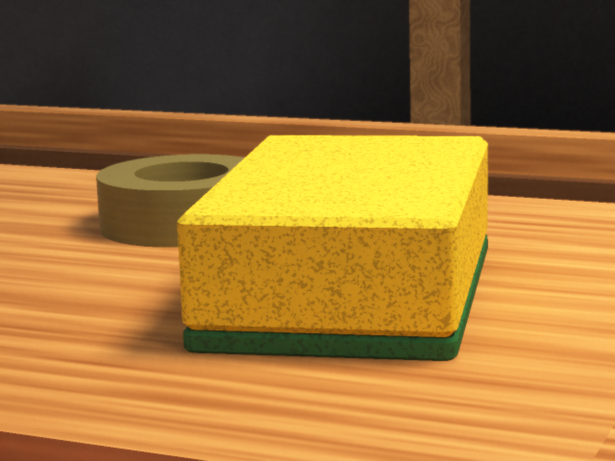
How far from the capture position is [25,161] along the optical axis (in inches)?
31.97

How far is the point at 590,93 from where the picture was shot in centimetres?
353.7

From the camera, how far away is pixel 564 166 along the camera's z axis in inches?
27.78

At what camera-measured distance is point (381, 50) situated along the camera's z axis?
12.290ft

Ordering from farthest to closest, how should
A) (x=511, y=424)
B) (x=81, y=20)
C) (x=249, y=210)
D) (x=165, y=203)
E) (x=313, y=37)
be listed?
(x=81, y=20)
(x=313, y=37)
(x=165, y=203)
(x=249, y=210)
(x=511, y=424)

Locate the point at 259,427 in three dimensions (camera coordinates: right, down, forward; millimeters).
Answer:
(-11, 44, 346)

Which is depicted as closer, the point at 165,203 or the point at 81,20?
the point at 165,203

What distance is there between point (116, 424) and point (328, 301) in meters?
0.07

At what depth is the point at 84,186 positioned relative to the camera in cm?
59.4

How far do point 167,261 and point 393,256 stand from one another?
123 mm

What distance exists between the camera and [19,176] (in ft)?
2.02

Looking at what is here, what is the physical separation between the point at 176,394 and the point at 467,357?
0.244 feet

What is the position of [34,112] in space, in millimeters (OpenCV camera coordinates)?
(-144, -62, 812)

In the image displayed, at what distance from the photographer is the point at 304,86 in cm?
386.5

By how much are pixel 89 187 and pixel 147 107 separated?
3528 mm

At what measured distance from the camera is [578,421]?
0.34m

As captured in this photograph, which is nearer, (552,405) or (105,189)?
(552,405)
